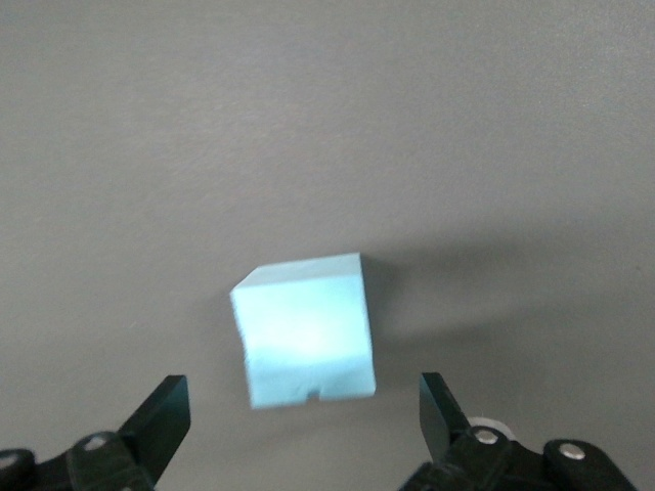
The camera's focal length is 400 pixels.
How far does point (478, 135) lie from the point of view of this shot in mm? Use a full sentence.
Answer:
Point (478, 135) is at a depth of 223 mm.
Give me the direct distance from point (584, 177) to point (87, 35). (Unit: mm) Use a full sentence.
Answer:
The direct distance between point (584, 177) and point (87, 35) works out to 296 mm.
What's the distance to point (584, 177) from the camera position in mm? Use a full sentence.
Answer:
The distance between the camera and point (584, 177) comes out to 224 mm.
